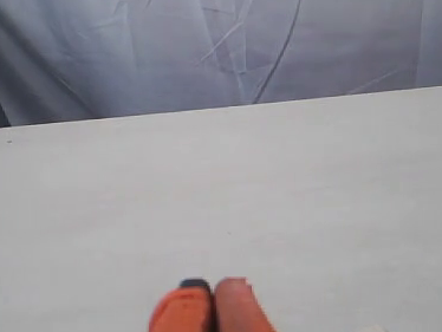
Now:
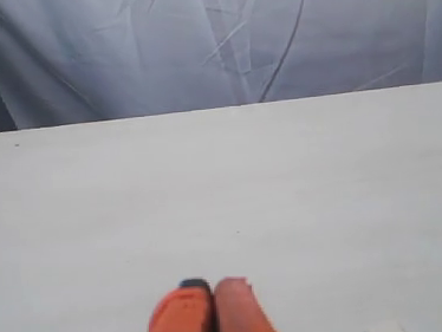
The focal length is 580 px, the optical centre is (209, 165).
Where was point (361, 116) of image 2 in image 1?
[354, 119]
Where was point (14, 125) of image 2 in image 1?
[7, 122]
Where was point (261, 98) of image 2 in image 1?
[256, 99]
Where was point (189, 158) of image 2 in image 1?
[182, 159]
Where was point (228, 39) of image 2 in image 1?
[224, 39]
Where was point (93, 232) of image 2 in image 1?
[85, 231]
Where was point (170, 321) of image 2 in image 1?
on the gripper
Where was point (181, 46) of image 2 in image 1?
[177, 46]
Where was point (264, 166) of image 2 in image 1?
[256, 167]
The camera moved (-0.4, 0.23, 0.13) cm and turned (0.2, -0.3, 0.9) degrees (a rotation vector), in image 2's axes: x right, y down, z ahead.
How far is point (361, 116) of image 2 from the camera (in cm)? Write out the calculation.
Same point in image 1: (354, 119)
Lens distortion: small
Without the rotation = (354, 119) rotated by (-0.2, 0.3, -0.9) degrees = (356, 119)
Parallax in x = 356 - 361 = -5 px, too small to triangulate
Depth by eye: about 65.3 cm
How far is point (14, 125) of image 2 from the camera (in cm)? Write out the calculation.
Same point in image 1: (7, 122)
Lens distortion: small
Without the rotation = (7, 122) rotated by (-0.2, 0.3, -0.9) degrees = (10, 127)
Parallax in x = 10 - 14 = -4 px, too small to triangulate
Depth by eye: about 103.7 cm
